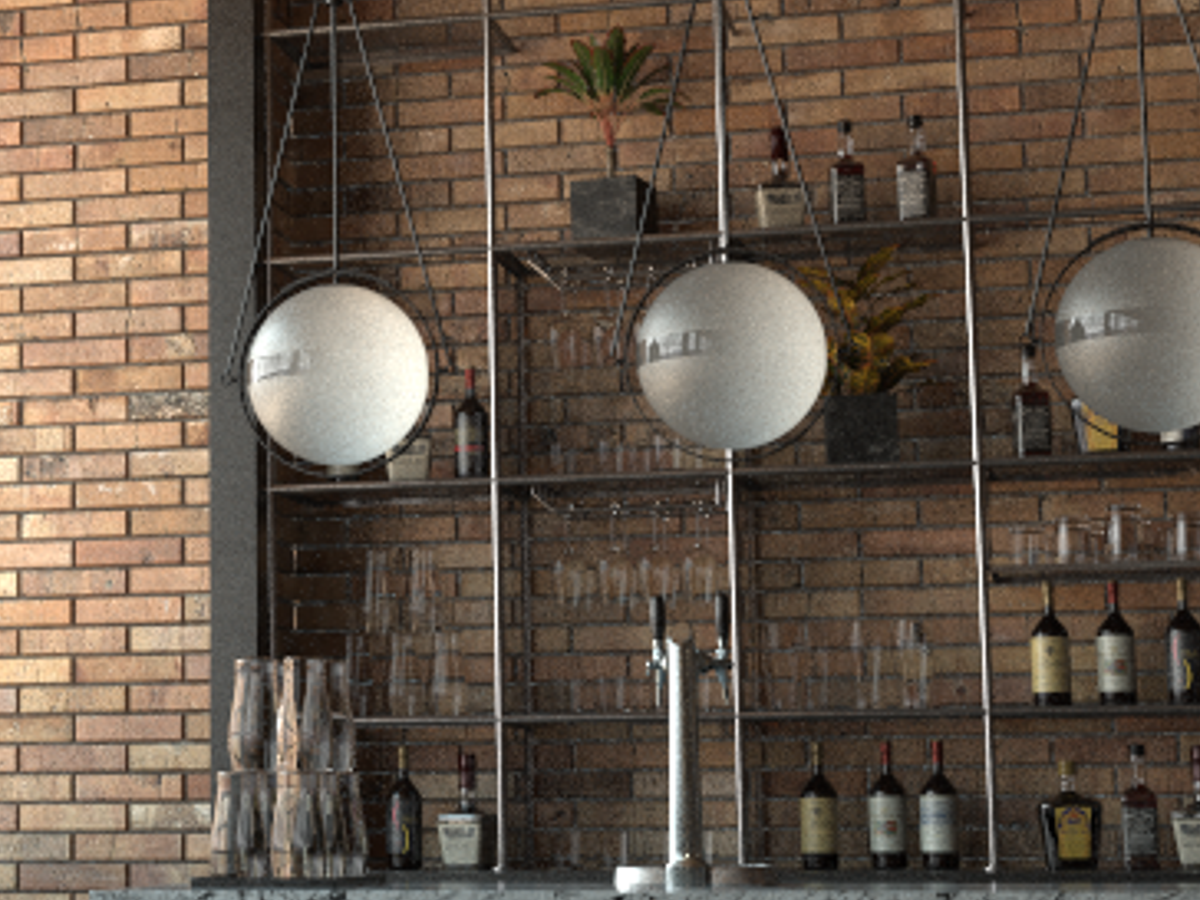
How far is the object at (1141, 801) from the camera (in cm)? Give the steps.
Opposite edges: (1142, 745), (1142, 873)
Physical size ≈ 29.1 cm
Size in the image = 873 - 745 = 128 px
Focal length ≈ 2920 px
Distance from the camera = focal length * physical size / size in the image = 2920 * 29.1 / 128 = 663.8 cm
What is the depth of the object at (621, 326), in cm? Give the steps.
Opposite edges: (624, 273), (616, 384)
Physical size ≈ 27.6 cm
Size in the image = sqrt((624 - 616)^2 + (384 - 273)^2) = 111 px
Distance from the camera = focal length * physical size / size in the image = 2920 * 27.6 / 111 = 726.1 cm
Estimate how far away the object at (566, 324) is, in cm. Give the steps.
Opposite edges: (559, 264), (566, 371)
Physical size ≈ 26.1 cm
Size in the image = sqrt((566 - 559)^2 + (371 - 264)^2) = 107 px
Distance from the camera = focal length * physical size / size in the image = 2920 * 26.1 / 107 = 712.3 cm
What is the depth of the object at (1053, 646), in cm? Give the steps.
Opposite edges: (1050, 584), (1054, 707)
Physical size ≈ 28.6 cm
Size in the image = sqrt((1054 - 1050)^2 + (707 - 584)^2) = 123 px
Distance from the camera = focal length * physical size / size in the image = 2920 * 28.6 / 123 = 679.0 cm
